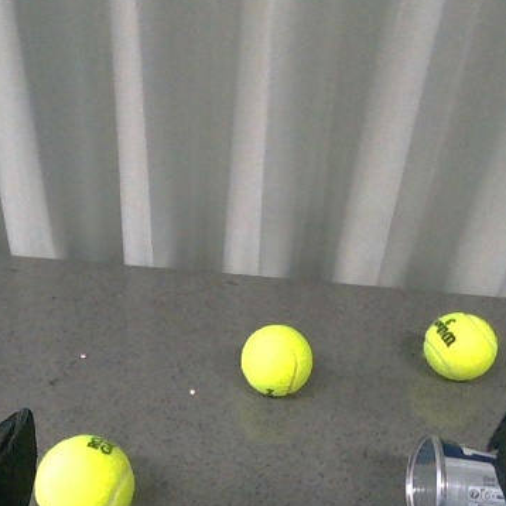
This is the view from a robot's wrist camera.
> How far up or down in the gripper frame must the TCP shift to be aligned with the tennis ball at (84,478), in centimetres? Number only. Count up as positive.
-20.8
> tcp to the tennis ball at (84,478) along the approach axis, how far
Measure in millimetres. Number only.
190
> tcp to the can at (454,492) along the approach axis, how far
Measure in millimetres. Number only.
184
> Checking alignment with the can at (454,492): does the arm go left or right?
right
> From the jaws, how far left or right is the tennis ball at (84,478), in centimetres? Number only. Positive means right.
-9.1
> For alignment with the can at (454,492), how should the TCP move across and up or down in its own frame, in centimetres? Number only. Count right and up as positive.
[15.2, -21.5]
